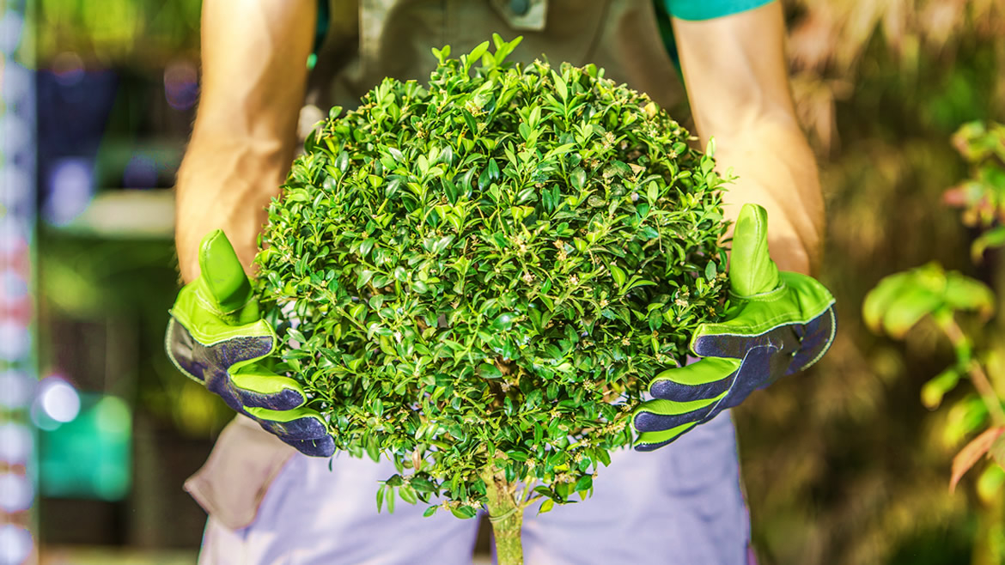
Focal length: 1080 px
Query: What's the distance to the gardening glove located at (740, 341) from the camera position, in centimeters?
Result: 74.1cm.
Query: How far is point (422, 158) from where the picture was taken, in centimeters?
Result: 69.7cm.
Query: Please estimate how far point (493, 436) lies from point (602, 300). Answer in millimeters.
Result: 116mm.
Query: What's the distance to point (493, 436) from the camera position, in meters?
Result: 0.712m.
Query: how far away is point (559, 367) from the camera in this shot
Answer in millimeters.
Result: 687mm.
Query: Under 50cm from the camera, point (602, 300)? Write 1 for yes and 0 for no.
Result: 0
